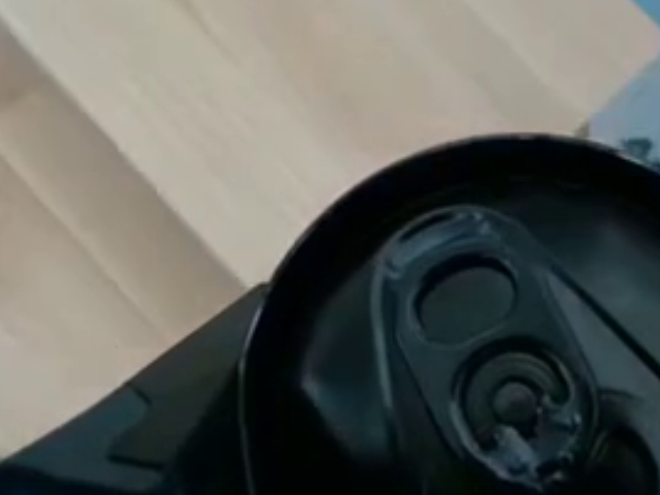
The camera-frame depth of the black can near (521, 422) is 0.070 m.
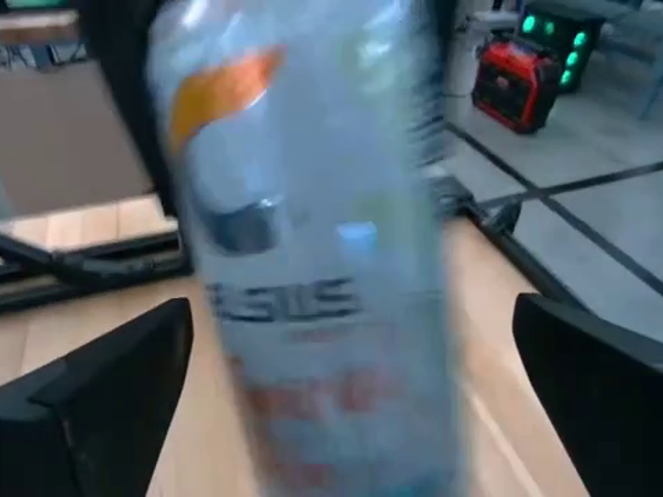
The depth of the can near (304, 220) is 0.080 m.
